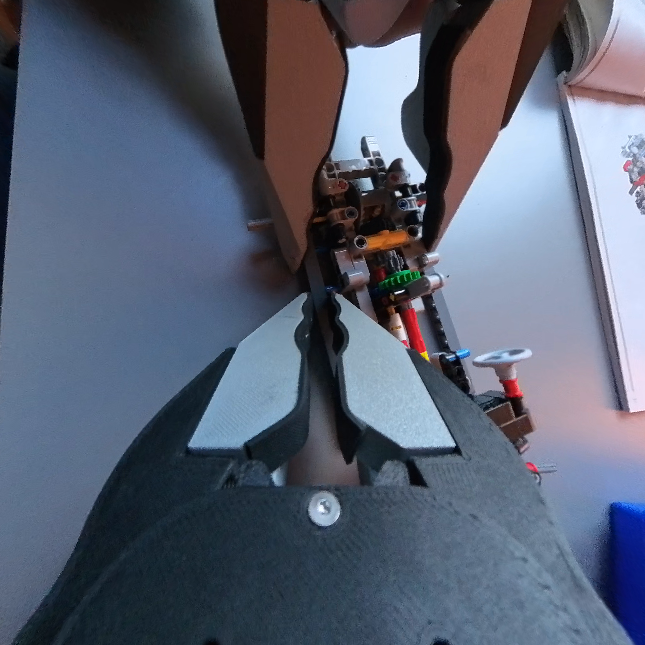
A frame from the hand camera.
point (x=536, y=282) distance from lens - 193 mm.
point (x=463, y=435) range from camera - 67 mm.
measured depth of point (x=612, y=569) - 174 mm.
